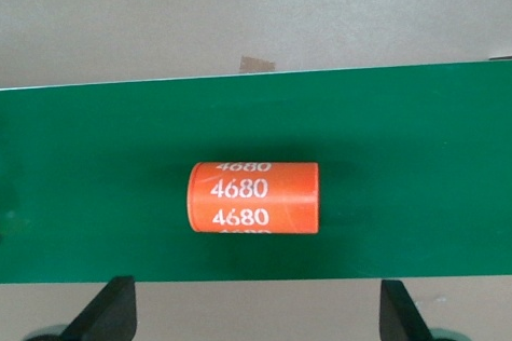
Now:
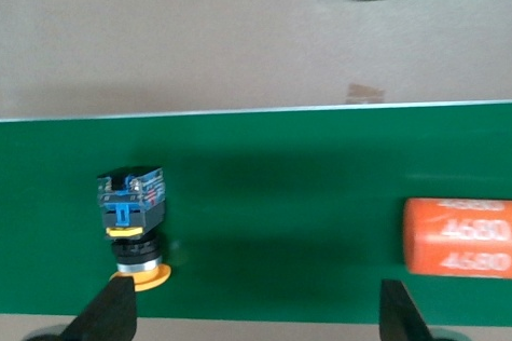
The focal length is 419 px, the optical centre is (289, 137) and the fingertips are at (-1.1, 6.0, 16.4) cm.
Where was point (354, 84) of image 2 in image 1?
[245, 57]
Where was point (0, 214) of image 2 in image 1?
out of view
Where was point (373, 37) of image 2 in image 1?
[260, 11]
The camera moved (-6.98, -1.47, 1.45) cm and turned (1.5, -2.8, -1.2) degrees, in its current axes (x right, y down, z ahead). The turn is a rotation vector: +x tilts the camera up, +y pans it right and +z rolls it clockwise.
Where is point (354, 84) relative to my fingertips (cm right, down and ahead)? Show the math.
Same point in image 1: (245, 57)
Lens distortion: small
Without the rotation = (245, 57) rotated by (-1.5, 2.8, 1.2) degrees = (267, 68)
Shift in x = 267 - 354 = -87 px
Pixels from centre = 267 - 289 = -22 px
Depth = (focal length * move right - pixels from centre * move ahead) / shift = (419 * (-6.98) - (-22) * 1.45) / (-87) = (-2924.62 - (-31.9)) / (-87) = -2892.72 / (-87) = 33.2 cm
Right of the camera = (x - centre x) * depth / focal length = (354 - 289) * 33.2 / 419 = 5.2 cm
Down from the camera = (y - centre y) * depth / focal length = (84 - 137) * 33.2 / 419 = -4.2 cm
Offset = (right, down, depth) - fingertips = (5.2, -4.2, 33.2) - (-1.1, 6.0, 16.4) = (6.3, -10.2, 16.8) cm
Between the fingers? no
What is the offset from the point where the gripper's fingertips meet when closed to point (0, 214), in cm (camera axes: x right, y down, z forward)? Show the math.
Same point in image 1: out of view, so can't triangulate
Depth ≈ 30.5 cm
Right of the camera ≈ -21.3 cm
Down from the camera ≈ 5.6 cm
Offset = (right, down, depth) - fingertips = (-21.3, 5.6, 30.5) - (-1.1, 6.0, 16.4) = (-20.2, -0.4, 14.1) cm
Between the fingers? no
